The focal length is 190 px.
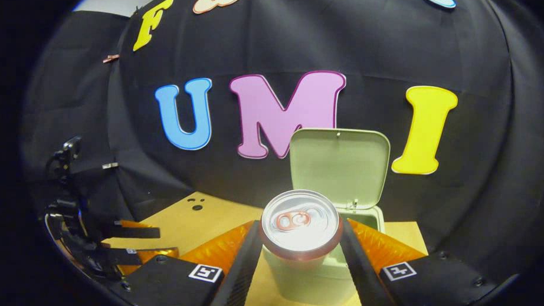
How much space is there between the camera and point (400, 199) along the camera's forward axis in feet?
1.65

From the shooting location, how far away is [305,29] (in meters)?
0.41

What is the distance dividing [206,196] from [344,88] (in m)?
0.87

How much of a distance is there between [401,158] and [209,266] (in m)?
0.54

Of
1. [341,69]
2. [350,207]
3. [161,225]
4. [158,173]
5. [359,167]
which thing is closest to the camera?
[359,167]

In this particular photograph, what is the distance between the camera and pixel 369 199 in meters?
0.34

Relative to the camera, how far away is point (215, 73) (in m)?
0.56

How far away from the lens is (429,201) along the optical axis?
45.6cm

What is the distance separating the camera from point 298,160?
0.38 meters

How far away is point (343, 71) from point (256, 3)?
1.279 ft

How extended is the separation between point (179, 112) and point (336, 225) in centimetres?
74.1

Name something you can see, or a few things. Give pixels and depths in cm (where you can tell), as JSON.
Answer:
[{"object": "bin", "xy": [328, 272]}, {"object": "pop can", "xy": [300, 224], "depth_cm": 10.8}]

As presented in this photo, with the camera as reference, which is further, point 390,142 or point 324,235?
point 390,142

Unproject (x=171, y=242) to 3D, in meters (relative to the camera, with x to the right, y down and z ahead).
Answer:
(-0.397, 0.386, 0.566)

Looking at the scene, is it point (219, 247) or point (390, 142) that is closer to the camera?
point (219, 247)

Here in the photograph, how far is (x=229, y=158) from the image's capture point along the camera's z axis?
692mm

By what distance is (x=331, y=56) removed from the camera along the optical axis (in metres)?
0.41

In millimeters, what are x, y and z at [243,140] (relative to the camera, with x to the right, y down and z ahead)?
(-94, -48, 623)
